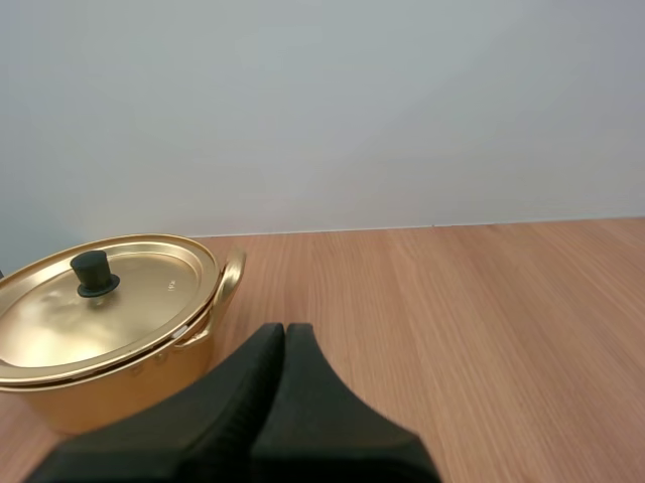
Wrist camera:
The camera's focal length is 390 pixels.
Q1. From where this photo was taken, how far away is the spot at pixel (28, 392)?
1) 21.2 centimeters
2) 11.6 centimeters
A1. 1) 21.2 centimeters

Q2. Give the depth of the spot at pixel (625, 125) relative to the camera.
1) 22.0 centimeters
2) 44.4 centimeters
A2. 2) 44.4 centimeters

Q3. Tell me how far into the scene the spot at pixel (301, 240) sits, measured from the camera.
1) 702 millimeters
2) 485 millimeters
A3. 2) 485 millimeters

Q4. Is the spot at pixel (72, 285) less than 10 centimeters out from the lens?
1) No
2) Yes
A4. 1) No

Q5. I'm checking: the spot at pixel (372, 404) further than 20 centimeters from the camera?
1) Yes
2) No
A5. 1) Yes

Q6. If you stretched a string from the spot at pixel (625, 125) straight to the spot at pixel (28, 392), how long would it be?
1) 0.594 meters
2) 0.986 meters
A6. 1) 0.594 meters

